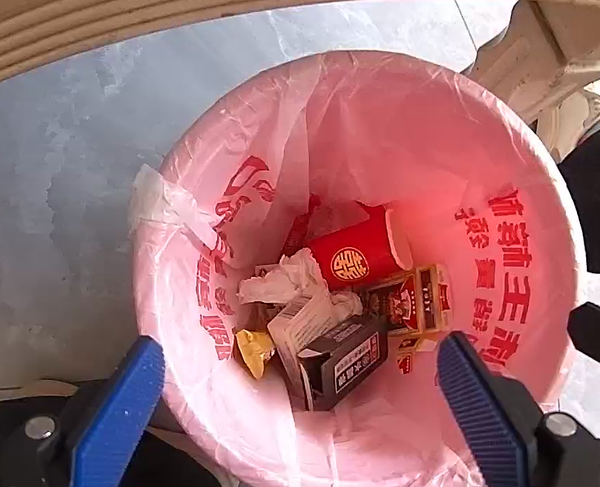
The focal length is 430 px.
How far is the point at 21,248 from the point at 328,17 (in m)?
0.501

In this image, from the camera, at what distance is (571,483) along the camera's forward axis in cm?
5.4

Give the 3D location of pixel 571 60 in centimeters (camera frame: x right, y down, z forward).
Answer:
(18.5, -12.3, 22.9)

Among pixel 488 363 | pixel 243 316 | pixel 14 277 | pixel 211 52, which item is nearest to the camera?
pixel 488 363

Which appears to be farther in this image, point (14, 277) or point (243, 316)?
point (14, 277)

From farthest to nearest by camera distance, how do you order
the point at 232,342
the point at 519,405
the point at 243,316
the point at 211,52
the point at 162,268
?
the point at 211,52 > the point at 243,316 > the point at 232,342 > the point at 162,268 > the point at 519,405

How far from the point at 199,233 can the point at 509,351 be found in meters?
0.218

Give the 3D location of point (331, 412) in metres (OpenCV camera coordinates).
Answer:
(0.025, 0.135, 0.323)

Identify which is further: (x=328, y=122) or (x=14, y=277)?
(x=14, y=277)

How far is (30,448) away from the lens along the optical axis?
65mm

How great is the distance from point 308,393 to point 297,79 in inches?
9.20

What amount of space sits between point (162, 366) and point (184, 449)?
317 millimetres

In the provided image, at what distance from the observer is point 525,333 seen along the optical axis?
257 mm

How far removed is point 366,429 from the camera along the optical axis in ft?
0.954

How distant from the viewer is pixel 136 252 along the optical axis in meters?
0.197

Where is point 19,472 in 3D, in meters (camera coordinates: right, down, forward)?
(-0.052, 0.043, 0.059)

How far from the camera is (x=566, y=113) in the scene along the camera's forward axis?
18.39 inches

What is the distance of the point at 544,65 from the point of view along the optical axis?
0.818 ft

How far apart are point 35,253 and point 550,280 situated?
52.4cm

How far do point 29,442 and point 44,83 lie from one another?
56.3 centimetres

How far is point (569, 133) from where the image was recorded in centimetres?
44.4

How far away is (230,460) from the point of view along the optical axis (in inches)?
7.38

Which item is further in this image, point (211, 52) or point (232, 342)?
point (211, 52)
